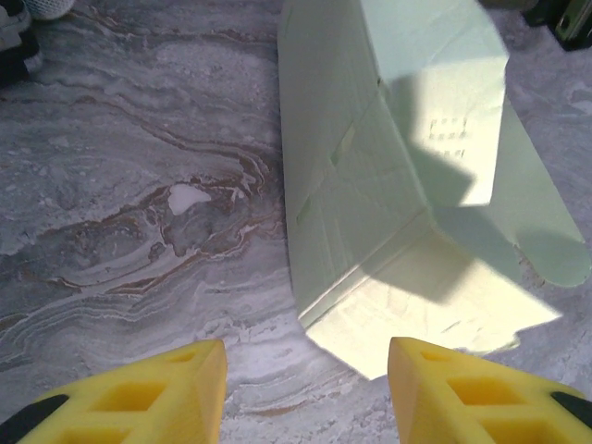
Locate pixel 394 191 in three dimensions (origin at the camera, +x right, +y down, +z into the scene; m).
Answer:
(0.026, -0.009, 0.100)

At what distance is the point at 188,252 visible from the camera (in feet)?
0.582

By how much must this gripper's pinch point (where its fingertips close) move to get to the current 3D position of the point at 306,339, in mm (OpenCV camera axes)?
(2, 19, 75)

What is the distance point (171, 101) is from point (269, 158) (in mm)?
73

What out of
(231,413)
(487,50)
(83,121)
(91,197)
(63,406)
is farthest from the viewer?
(83,121)

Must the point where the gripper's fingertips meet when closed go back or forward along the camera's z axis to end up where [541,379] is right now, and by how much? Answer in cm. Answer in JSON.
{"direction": "back", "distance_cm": 2.6}

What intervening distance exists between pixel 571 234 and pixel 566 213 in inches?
0.60

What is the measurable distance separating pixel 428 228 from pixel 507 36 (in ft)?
1.262

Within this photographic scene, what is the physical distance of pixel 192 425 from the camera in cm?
6.9

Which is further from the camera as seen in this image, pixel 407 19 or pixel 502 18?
pixel 502 18

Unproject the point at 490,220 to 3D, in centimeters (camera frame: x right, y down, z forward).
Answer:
(12.0, -0.1, 22.8)

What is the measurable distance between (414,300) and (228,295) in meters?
0.092

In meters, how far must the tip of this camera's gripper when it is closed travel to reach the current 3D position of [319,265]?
0.055

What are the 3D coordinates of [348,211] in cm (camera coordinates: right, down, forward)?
(1.6, -0.4, 12.4)

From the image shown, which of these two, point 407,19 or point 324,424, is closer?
point 407,19

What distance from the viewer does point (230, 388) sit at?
0.151 meters

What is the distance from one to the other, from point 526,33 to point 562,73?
64 mm

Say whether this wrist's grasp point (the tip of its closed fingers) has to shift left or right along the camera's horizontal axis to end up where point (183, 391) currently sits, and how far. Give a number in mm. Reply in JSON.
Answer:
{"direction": "left", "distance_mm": 23}

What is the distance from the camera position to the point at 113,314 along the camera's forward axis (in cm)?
15.6

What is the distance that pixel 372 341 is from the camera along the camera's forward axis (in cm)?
13.9

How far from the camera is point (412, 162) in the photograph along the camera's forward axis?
0.095 m

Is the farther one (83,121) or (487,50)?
(83,121)

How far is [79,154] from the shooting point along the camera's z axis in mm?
193

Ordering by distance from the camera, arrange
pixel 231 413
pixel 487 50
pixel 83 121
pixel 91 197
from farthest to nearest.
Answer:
pixel 83 121 > pixel 91 197 > pixel 231 413 > pixel 487 50

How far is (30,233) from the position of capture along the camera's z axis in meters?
0.166

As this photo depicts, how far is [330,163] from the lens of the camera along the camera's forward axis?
5.46 inches

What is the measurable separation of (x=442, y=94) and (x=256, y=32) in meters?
0.222
